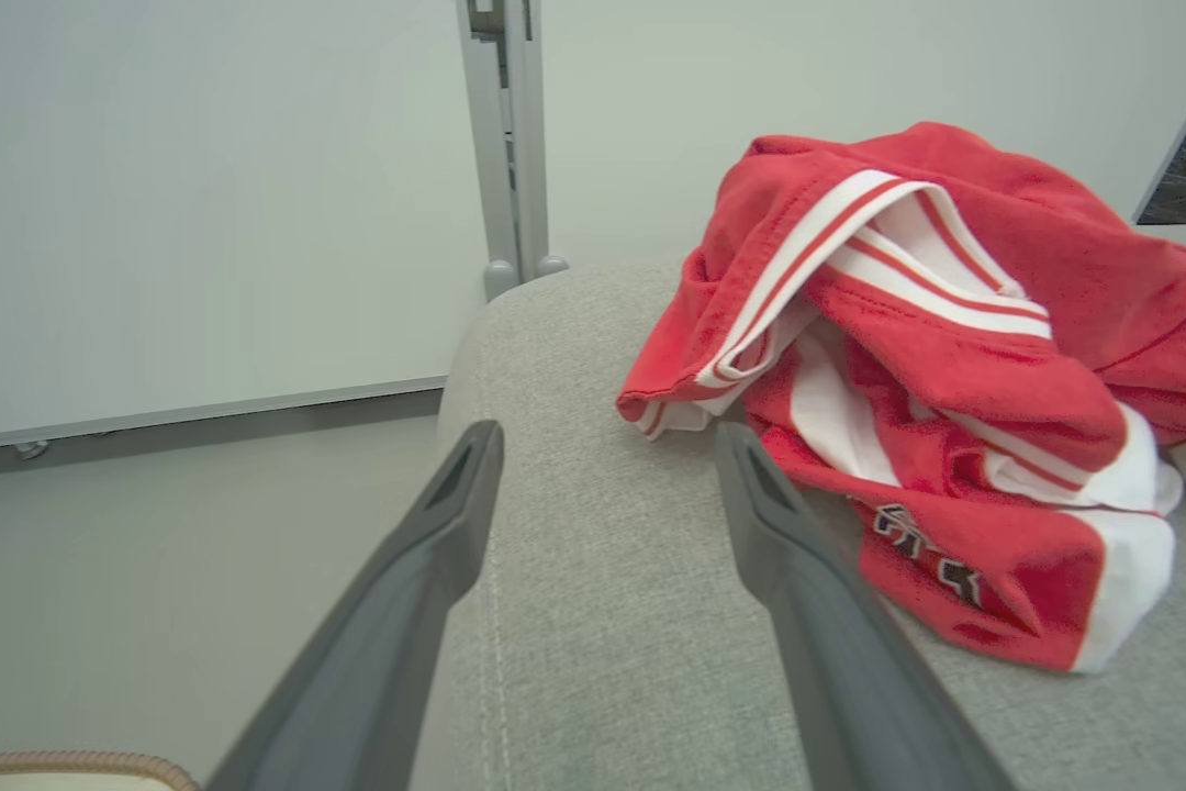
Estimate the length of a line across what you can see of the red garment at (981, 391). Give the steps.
True size ≈ 19.0 cm
Endpoints: (706, 232), (1174, 504)
Apparent size = √((1174 − 706)² + (504 − 232)²) = 541 px
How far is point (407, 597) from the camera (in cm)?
7.1
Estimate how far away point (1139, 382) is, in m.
0.168
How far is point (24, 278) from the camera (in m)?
0.550
